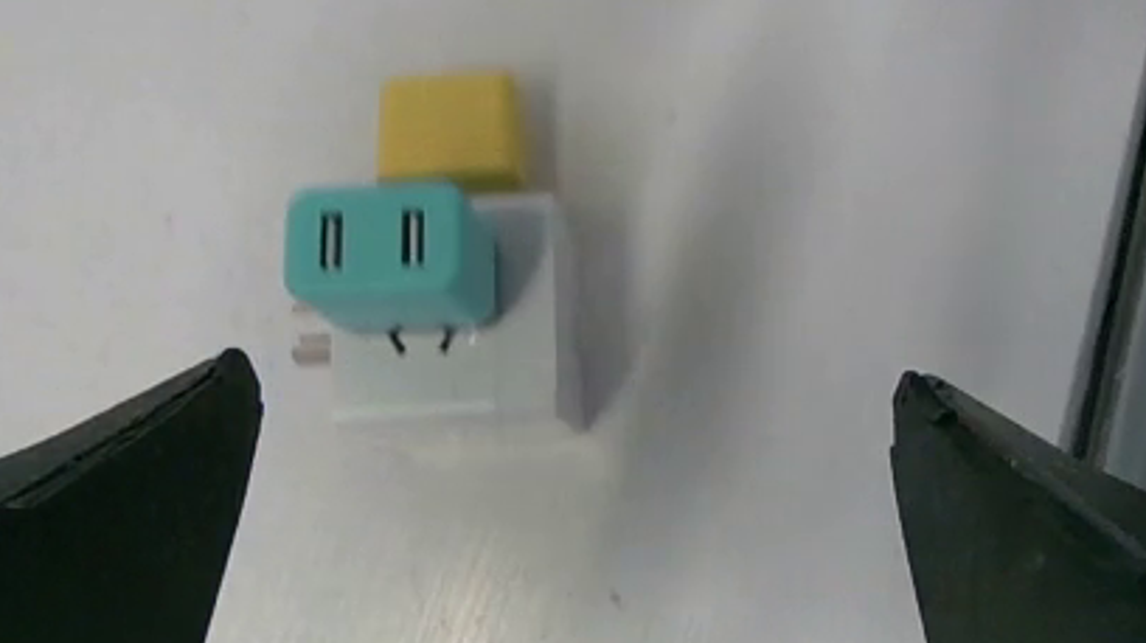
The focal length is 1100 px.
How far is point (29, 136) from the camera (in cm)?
36.3
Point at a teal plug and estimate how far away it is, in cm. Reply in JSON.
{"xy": [386, 259], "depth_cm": 23.6}
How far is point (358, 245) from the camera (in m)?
0.238
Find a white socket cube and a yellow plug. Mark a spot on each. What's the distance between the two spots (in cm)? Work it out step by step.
White socket cube: pixel (506, 343), depth ≈ 27.6 cm
Yellow plug: pixel (450, 124), depth ≈ 31.6 cm
Difference across the image ≈ 6.3 cm
Depth difference = 31.6 - 27.6 = 4.0 cm
Straight-line distance = √(difference across the image² + depth difference²) = √(6.3² + 4.0²) = 7.5 cm
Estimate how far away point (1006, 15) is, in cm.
34.8
